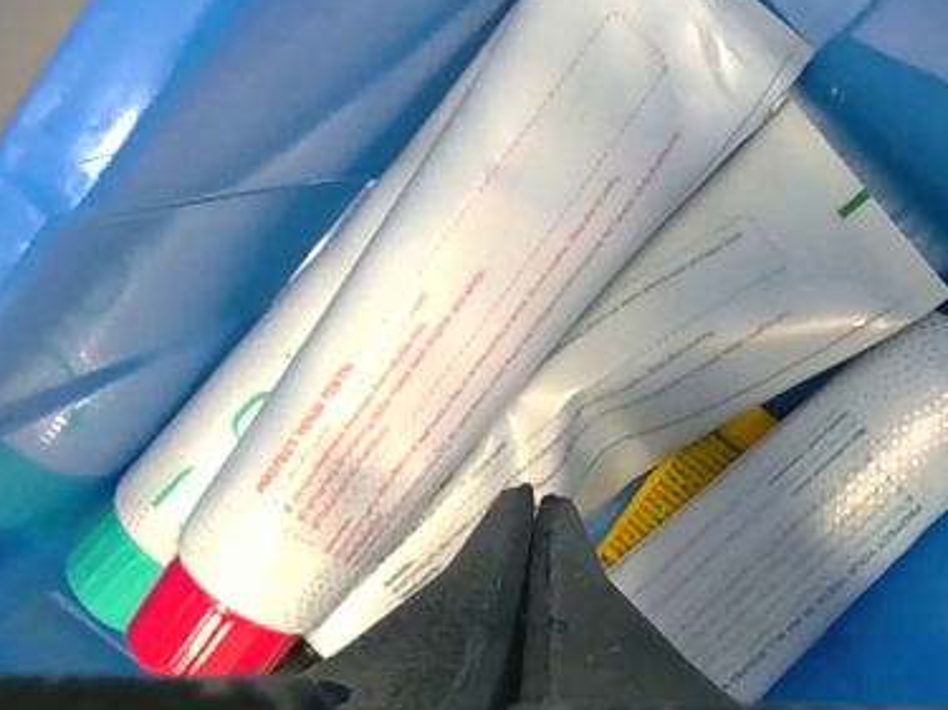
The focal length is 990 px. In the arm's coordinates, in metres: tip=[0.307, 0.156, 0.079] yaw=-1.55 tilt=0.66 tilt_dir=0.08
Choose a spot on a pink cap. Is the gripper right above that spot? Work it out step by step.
Pink cap: at (183, 632)
Spot straight below the gripper: (560, 446)
Error right in the picture ≈ -0.064 m
Error up in the picture ≈ -0.029 m
Picture right, in the arm's axes = (cos(yaw), sin(yaw)) = (cos(-1.55), sin(-1.55)) = (0.021, -1.000)
Picture up, in the arm's axes = (-sin(yaw), cos(yaw)) = (1.000, 0.021)
Move = error right × picture right + error up × picture up = -0.064 × (0.021, -1.000) + (-0.029) × (1.000, 0.021) = (-0.030, 0.063) m
Target = tip + move = (0.307, 0.156) + (-0.030, 0.063) = (0.277, 0.219) m
Length of the move = √((-0.030)² + 0.063²) = 0.070 m
Lined up (within 0.02 m)? 0.070 ≥ 0.02, so no
